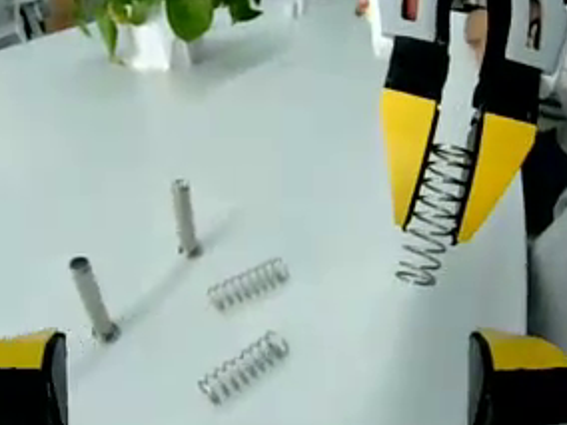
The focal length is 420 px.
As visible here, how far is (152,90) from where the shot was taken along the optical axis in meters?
0.589

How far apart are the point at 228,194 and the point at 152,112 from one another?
0.223 meters

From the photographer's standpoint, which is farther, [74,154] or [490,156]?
[74,154]

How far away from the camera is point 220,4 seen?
62.9 cm

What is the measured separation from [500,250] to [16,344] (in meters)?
0.320

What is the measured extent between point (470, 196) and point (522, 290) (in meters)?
0.176

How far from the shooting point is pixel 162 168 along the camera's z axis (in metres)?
0.402

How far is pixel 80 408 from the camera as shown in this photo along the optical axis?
0.626ft

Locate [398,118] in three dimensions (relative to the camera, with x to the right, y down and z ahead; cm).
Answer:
(4.2, -3.3, 14.5)

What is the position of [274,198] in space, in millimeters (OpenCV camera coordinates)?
(-8, -12, 363)

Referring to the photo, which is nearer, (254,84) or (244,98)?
(244,98)

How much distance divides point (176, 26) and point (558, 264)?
572 mm

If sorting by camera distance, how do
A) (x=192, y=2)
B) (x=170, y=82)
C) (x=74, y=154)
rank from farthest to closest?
(x=170, y=82), (x=192, y=2), (x=74, y=154)

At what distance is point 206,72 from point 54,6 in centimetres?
438.4

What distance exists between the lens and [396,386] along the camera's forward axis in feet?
0.700

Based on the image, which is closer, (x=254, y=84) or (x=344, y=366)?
(x=344, y=366)

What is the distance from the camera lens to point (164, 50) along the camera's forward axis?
651 millimetres

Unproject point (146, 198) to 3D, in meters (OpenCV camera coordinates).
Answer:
(-0.119, -0.011, 0.356)

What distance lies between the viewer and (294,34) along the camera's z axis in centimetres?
91.6

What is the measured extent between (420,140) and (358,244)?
17.8 centimetres

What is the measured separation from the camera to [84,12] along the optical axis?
0.657 metres

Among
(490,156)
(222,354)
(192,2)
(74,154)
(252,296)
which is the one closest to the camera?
(490,156)

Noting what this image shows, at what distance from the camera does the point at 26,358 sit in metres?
0.087
